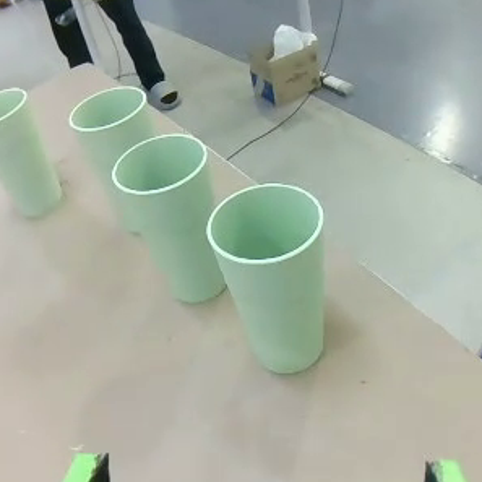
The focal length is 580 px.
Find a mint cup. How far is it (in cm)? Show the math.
Pixel: (265, 231)
Endpoints: (225, 279), (323, 277)
Size in the image = √((323 - 225)² + (279 - 277)²) = 98 px
Real size ≈ 7.4 cm
Depth = focal length · real size / size in the image = 580 · 7.4 / 98 = 43.8 cm
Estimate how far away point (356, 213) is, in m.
1.977
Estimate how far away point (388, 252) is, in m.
1.828
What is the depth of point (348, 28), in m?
2.993
